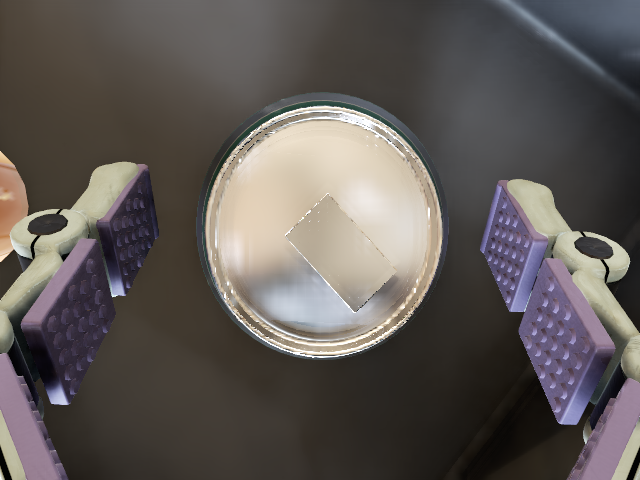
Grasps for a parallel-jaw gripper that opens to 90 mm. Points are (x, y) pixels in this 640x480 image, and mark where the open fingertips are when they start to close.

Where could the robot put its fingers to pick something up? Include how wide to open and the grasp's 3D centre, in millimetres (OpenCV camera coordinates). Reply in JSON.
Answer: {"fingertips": [[171, 255], [472, 187]], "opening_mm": 84, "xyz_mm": [0, -5, 144]}

